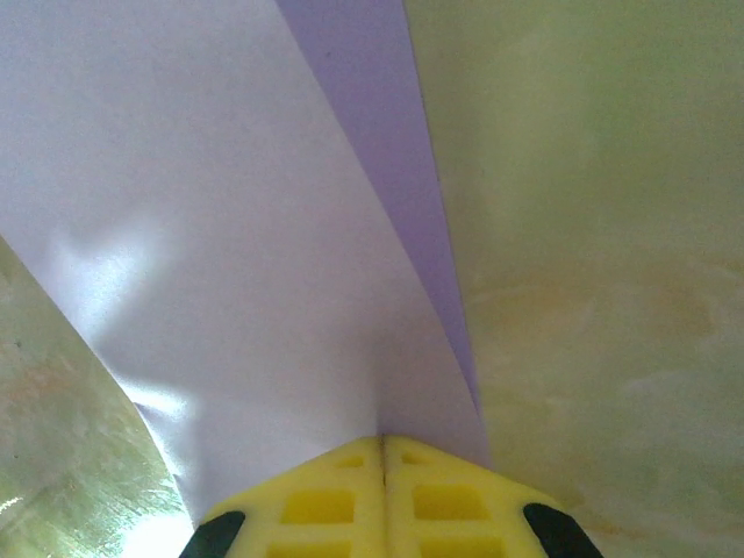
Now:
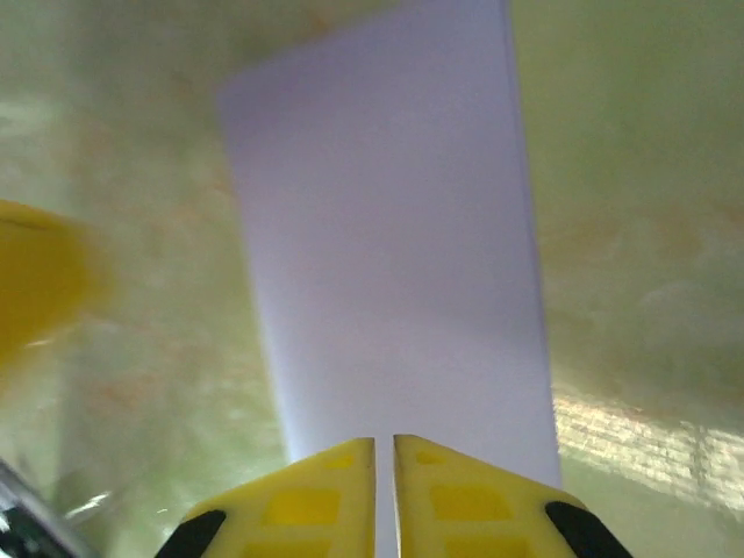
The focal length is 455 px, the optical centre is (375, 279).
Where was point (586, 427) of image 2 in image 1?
hidden
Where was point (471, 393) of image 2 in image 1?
hidden
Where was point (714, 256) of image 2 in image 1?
[728, 342]
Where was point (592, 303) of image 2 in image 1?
[550, 387]
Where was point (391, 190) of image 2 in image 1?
[280, 206]
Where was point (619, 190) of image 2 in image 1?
[597, 235]
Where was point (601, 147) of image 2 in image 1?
[575, 169]
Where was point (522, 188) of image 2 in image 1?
[459, 220]
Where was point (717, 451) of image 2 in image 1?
out of view
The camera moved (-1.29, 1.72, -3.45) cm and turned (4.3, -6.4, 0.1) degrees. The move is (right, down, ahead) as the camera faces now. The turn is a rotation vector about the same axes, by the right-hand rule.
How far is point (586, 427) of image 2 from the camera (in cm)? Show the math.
Same point in image 1: hidden, so can't triangulate
Depth by eye ≈ 10.9 cm
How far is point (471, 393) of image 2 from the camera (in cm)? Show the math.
Same point in image 1: hidden, so can't triangulate
Depth by eye ≈ 12.6 cm
